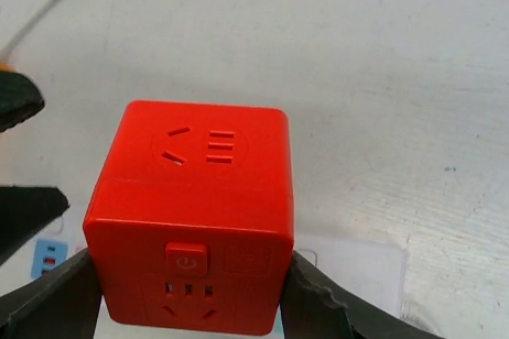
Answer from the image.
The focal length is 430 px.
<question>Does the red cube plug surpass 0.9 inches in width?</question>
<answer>yes</answer>
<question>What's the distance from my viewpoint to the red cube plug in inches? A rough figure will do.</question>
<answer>5 inches</answer>
